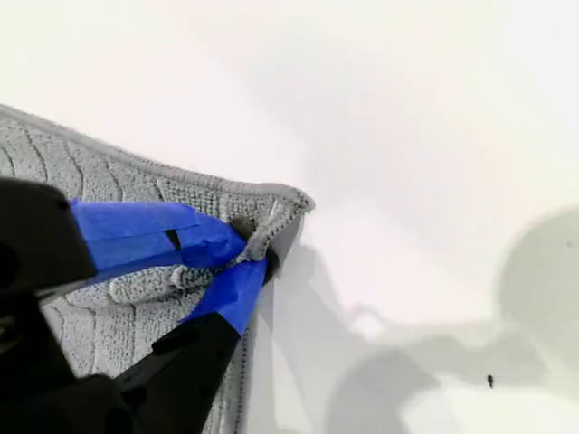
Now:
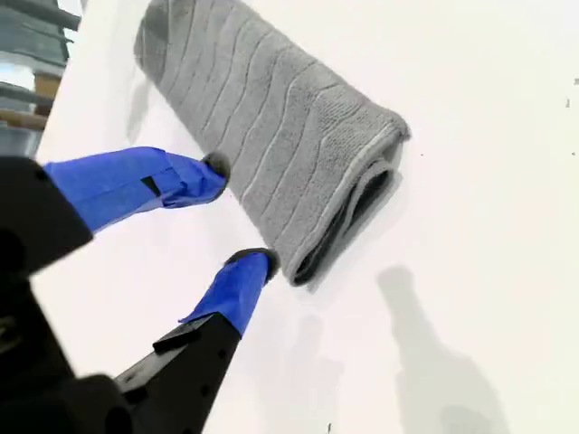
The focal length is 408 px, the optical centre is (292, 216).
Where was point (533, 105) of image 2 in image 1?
out of view
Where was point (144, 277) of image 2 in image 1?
out of view
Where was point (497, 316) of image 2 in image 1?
out of view
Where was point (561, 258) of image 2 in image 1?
out of view
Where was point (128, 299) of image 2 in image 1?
out of view
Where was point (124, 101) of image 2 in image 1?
out of view
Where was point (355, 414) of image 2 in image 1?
out of view
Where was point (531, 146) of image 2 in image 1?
out of view
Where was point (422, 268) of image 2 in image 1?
out of view
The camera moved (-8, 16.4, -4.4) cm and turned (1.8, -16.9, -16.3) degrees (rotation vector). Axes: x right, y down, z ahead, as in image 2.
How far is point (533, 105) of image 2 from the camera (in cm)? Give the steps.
Same point in image 1: out of view, so can't triangulate
Estimated depth: about 17.2 cm
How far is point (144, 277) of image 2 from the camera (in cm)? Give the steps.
Same point in image 1: out of view, so can't triangulate
Estimated depth: about 42.6 cm
